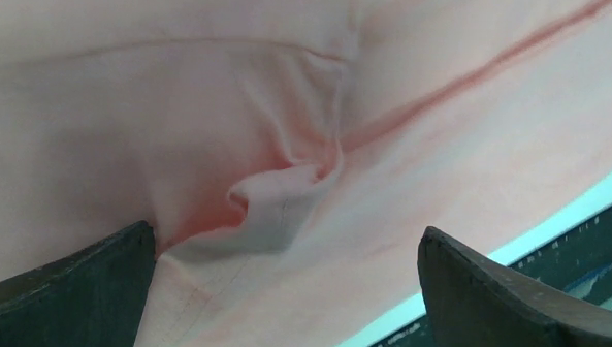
How do pixel x=200, y=344 and the pink cloth at x=280, y=197 compare, which is closer to the camera?
pink cloth at x=280, y=197
How do pixel x=292, y=244 and pixel x=589, y=211 compare, which is closer to the camera?
pixel x=292, y=244
How do pixel x=493, y=115 and pixel x=43, y=227 compare, which is closer to the camera?
pixel x=43, y=227
Tell me how far into the scene pixel x=204, y=71 sits, measured from the camera. I need it in cm.
14.3
Report the depth value at pixel x=327, y=45. I need it in cm.
15.8
Work out how far the pink cloth at x=280, y=197 is from pixel x=292, y=244. I need it in cm.
3.1
